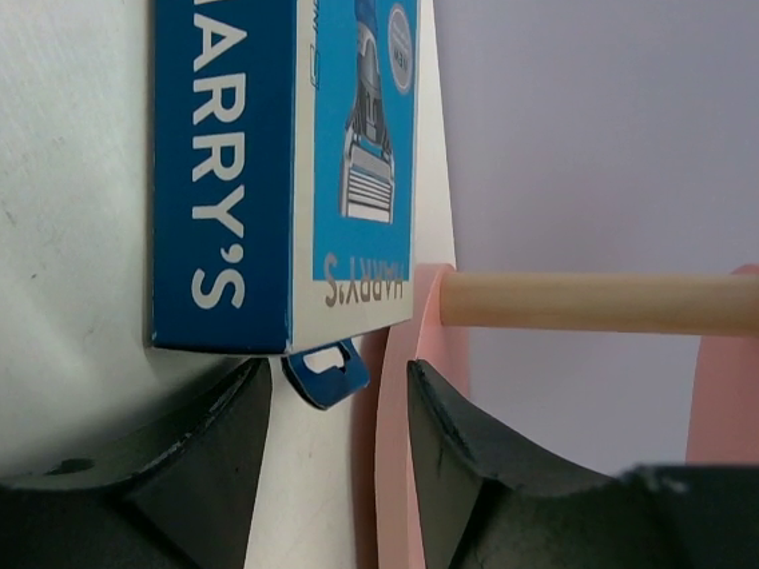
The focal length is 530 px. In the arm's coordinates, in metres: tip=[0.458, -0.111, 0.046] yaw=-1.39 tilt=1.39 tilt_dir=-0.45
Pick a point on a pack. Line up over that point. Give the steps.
Pack: at (281, 167)
Where the gripper would land: (325, 366)
Gap right in the picture ≈ -0.048 m
Gap up in the picture ≈ 0.043 m
Picture right, in the arm's axes = (cos(yaw), sin(yaw)) = (cos(-1.39), sin(-1.39)) = (0.180, -0.984)
Picture up, in the arm's axes = (-sin(yaw), cos(yaw)) = (0.984, 0.180)
Move = gap right * picture right + gap up * picture up = -0.048 * (0.180, -0.984) + 0.043 * (0.984, 0.180) = (0.034, 0.055) m
Goal = tip + move = (0.458, -0.111) + (0.034, 0.055) = (0.492, -0.056) m
Distance to move = sqrt(0.034^2 + 0.055^2) = 0.065 m
Lined up to begin with (within 0.02 m)? 0.065 >= 0.02, so no
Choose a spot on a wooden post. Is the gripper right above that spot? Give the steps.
Wooden post: at (601, 301)
Where the gripper would land: (325, 366)
Gap right in the picture ≈ 0.142 m
Gap up in the picture ≈ 0.024 m
Picture right, in the arm's axes = (cos(yaw), sin(yaw)) = (cos(-1.39), sin(-1.39)) = (0.180, -0.984)
Picture up, in the arm's axes = (-sin(yaw), cos(yaw)) = (0.984, 0.180)
Move = gap right * picture right + gap up * picture up = 0.142 * (0.180, -0.984) + 0.024 * (0.984, 0.180) = (0.049, -0.135) m
Goal = tip + move = (0.458, -0.111) + (0.049, -0.135) = (0.507, -0.246) m
Distance to move = sqrt(0.049^2 + (-0.135)^2) = 0.144 m
Lined up (within 0.02 m)? 0.144 >= 0.02, so no
